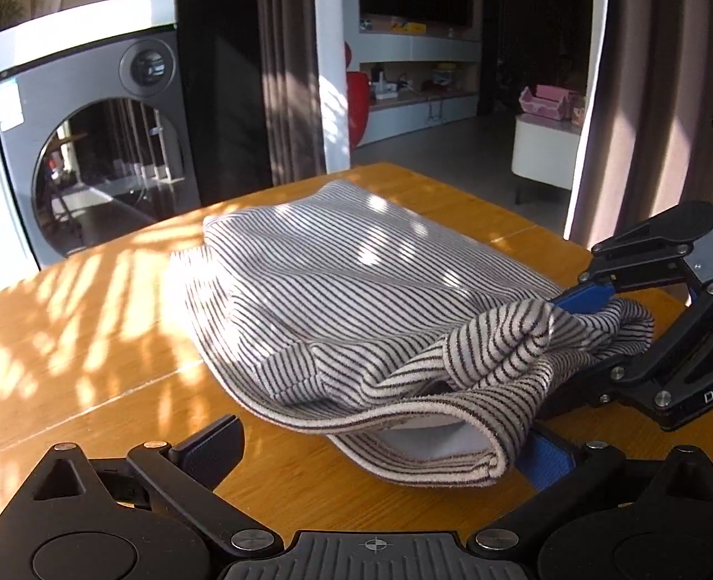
1. Would you say pixel 346,185 is behind pixel 471,32, depth-wise, from the camera's view?
no
2. Along the viewing direction, how far away is pixel 282,3? I need it in millimeters.
1142 millimeters
3. quick q: pixel 318,14 under 500 millimeters from the cam?
no
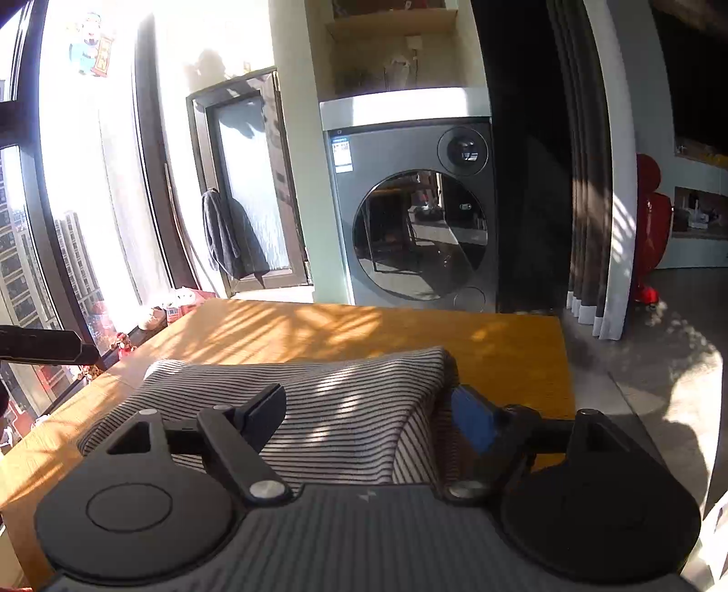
4. Would you say pixel 97,338 is behind pixel 218,159, depth-wise, from the camera's view?
no
5. Along the viewing direction, how far away is pixel 415,304? I need it in millimeters.
1393 millimeters
6. quick q: pixel 336,224 under 600 millimeters from the cam?
no
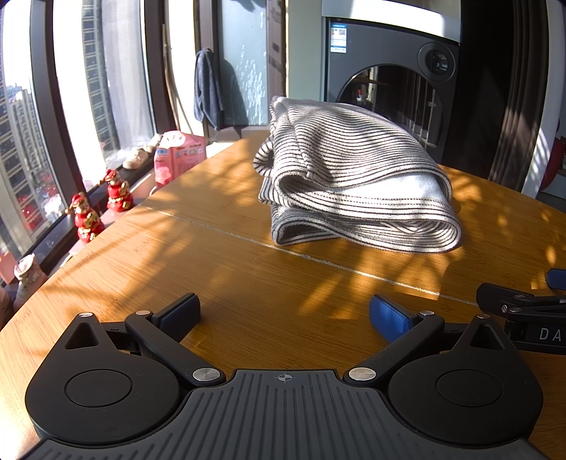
7. Would you say pixel 484,218 is behind pixel 255,285, depth-wise, from the camera's view?
yes
8. Along the viewing direction, how far away is pixel 121,58? I need it in millimeters.
949 millimeters
9. quick q: pixel 162,177 under 2000 millimeters from the cam?
yes
